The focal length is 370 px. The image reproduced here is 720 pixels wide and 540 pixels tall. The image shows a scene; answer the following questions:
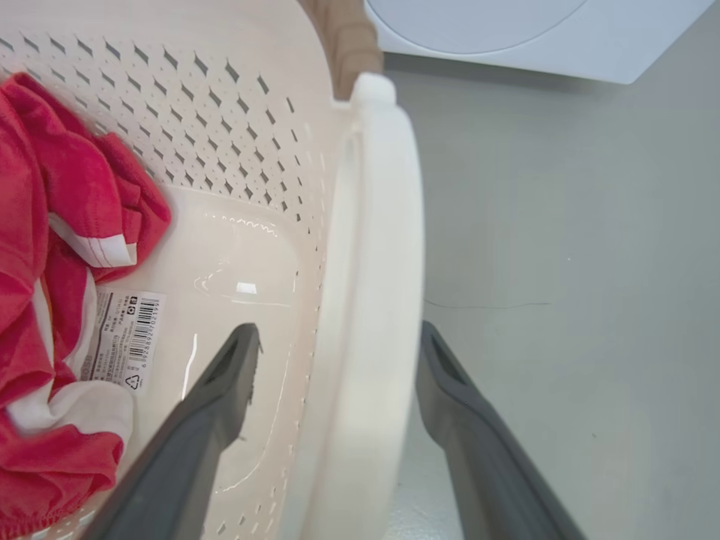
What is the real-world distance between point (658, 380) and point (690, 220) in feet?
0.35

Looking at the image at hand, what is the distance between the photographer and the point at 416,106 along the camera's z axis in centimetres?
26.2

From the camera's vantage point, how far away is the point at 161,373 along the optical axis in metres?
0.18

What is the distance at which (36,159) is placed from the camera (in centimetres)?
14.9

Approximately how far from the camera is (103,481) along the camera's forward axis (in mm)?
145

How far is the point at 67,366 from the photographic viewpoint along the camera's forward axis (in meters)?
0.16

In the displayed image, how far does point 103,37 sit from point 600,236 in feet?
0.90

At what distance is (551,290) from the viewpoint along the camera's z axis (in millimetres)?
237

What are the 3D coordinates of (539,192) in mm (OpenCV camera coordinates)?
(114, -49, 253)

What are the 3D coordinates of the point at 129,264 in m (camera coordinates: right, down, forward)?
(-0.118, -0.003, 0.182)

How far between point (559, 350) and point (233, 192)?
208mm

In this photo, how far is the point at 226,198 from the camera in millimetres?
200

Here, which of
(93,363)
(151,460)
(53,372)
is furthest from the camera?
(93,363)

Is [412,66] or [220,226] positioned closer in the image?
[220,226]

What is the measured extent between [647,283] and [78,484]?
32.3 cm

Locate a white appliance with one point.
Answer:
[522, 31]

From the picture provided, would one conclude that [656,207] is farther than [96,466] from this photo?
Yes

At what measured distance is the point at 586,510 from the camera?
0.20m
